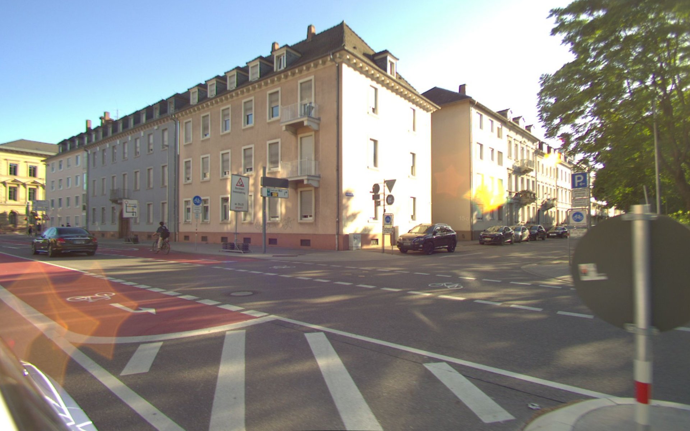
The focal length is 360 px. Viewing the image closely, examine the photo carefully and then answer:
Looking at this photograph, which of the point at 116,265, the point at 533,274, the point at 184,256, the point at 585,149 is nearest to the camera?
the point at 533,274

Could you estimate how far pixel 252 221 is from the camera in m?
25.6

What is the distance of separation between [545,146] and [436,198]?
1196 inches

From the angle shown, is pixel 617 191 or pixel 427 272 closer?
pixel 427 272

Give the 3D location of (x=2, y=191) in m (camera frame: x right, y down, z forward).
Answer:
(-65.91, -4.39, 70.03)

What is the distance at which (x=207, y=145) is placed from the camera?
29477 millimetres

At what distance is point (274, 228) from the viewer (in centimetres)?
2420

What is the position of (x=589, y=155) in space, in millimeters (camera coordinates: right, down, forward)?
(15092, -3464, 21661)

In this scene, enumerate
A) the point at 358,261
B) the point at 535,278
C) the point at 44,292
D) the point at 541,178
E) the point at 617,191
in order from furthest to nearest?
the point at 541,178 → the point at 617,191 → the point at 358,261 → the point at 535,278 → the point at 44,292

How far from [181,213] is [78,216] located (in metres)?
26.0

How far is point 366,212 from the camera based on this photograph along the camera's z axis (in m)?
22.6

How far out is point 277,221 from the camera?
943 inches

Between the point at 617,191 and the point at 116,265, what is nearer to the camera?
the point at 116,265

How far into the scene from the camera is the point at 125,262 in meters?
14.6

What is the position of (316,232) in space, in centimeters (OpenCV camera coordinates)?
(-139, 107, 2183)

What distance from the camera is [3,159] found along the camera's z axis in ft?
231

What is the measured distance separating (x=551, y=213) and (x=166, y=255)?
56.6 m

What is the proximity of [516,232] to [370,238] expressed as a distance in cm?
1676

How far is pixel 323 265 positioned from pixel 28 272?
31.1 feet

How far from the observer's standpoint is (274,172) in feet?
79.8

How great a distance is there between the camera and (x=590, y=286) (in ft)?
28.9

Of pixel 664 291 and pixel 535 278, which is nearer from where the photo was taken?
pixel 664 291

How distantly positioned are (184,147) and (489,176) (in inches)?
1177
